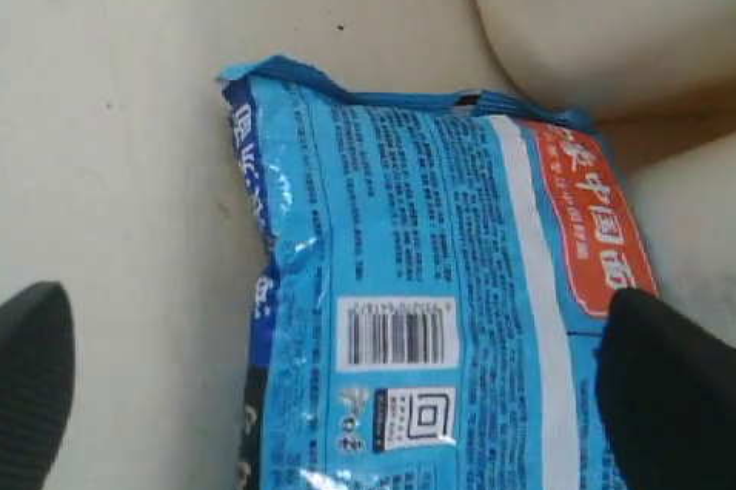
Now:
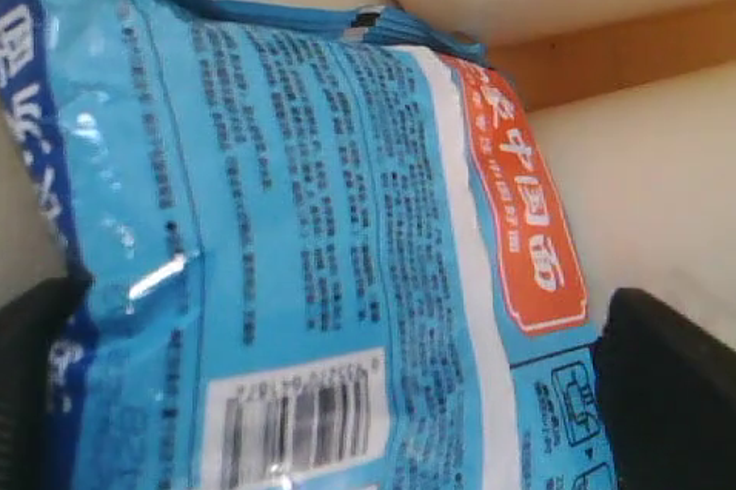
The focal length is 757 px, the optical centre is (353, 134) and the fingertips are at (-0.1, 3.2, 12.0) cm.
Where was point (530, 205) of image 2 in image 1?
[601, 227]
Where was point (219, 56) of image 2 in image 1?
[347, 124]
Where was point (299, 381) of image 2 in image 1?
[392, 306]
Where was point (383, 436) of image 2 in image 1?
[456, 354]
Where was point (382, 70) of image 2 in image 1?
[459, 129]
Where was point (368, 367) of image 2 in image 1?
[442, 307]
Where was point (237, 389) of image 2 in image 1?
[354, 304]
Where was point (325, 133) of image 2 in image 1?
[412, 166]
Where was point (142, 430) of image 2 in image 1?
[305, 321]
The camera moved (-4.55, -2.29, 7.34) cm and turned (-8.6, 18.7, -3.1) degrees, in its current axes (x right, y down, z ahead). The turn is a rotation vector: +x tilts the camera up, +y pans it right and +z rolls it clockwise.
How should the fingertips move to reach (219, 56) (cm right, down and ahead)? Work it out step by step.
Same point in image 1: (347, 124)
Lens distortion: small
Corrected for the turn = (347, 124) rotated by (8.6, -18.7, 3.1) degrees = (92, -3)
Parallax in x = 92 − 219 = -127 px
Pixels from centre = 92 − 353 = -261 px
Depth = (focal length × move right − pixels from centre × move ahead) ÷ parallax = (757 × (-4.55) − (-261) × 7.34) ÷ (-127) = (-3444.35 − (-1915.74)) ÷ (-127) = -1528.61 ÷ (-127) = 12.0 cm
Right of the camera = (x − centre x) × depth ÷ focal length = (219 − 353) × 12.0 ÷ 757 = -2.1 cm
Down from the camera = (y − centre y) × depth ÷ focal length = (56 − 134) × 12.0 ÷ 757 = -1.2 cm
Offset = (right, down, depth) − fingertips = (-2.1, -1.2, 12.0) − (-0.1, 3.2, 12.0) = (-2.0, -4.4, 0.0) cm
Between the fingers? no
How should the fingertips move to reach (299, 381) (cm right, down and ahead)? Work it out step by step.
Same point in image 1: (392, 306)
Lens distortion: small
Corrected for the turn = (392, 306) rotated by (8.6, -18.7, 3.1) degrees = (135, 188)
Parallax in y = 188 − 381 = -193 px
Pixels from centre = 188 − 134 = 54 px
Depth = (focal length × move down − pixels from centre × move ahead) ÷ parallax = (757 × (-2.29) − 54 × 7.34) ÷ (-193) = (-1733.53 − 396.36) ÷ (-193) = -2129.89 ÷ (-193) = 11.0 cm
Right of the camera = (x − centre x) × depth ÷ focal length = (299 − 353) × 11.0 ÷ 757 = -0.8 cm
Down from the camera = (y − centre y) × depth ÷ focal length = (381 − 134) × 11.0 ÷ 757 = 3.6 cm
Offset = (right, down, depth) − fingertips = (-0.8, 3.6, 11.0) − (-0.1, 3.2, 12.0) = (-0.7, 0.4, -1.0) cm
Between the fingers? yes
